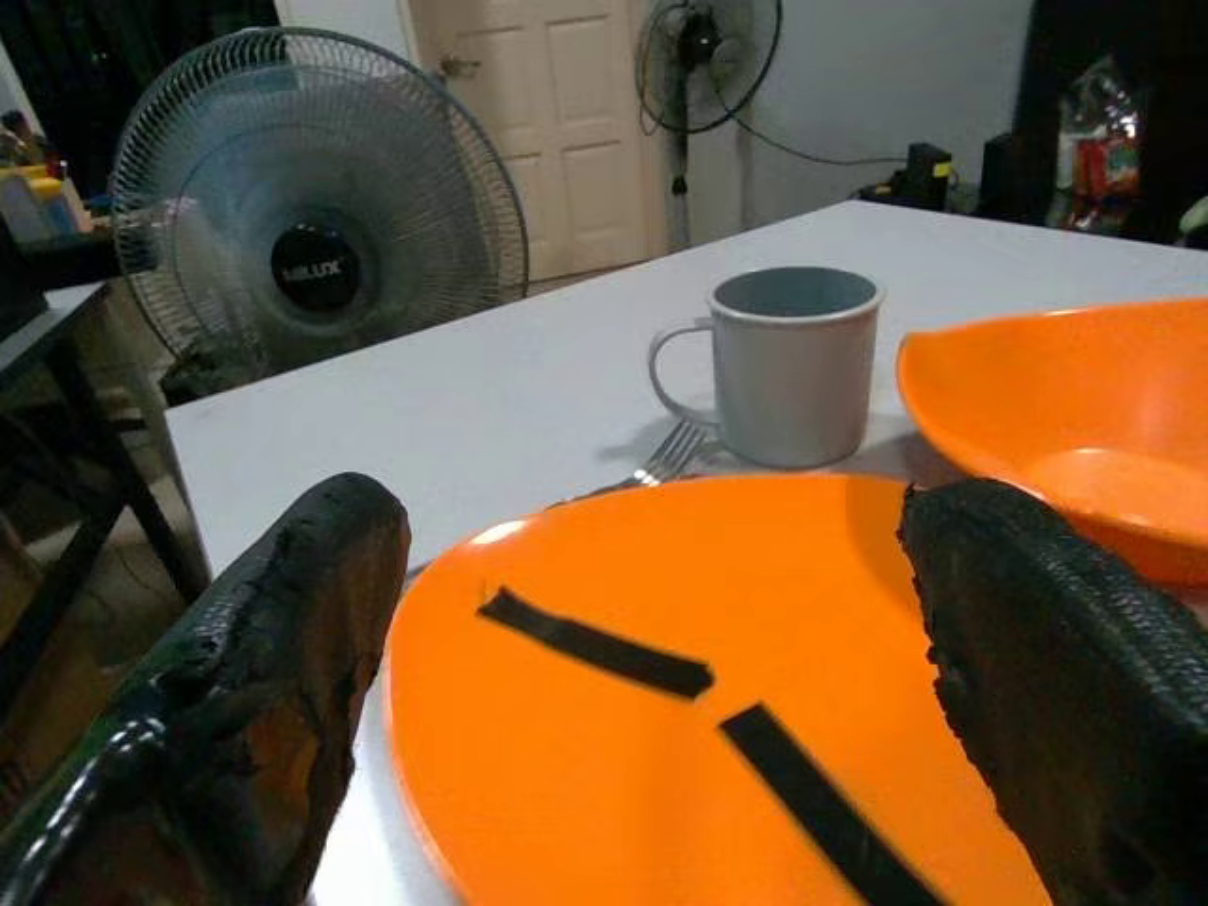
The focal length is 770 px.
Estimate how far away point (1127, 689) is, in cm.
6.1
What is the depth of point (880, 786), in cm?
21.4
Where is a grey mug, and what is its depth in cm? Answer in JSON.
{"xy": [793, 361], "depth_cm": 32.9}
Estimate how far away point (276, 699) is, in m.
0.064
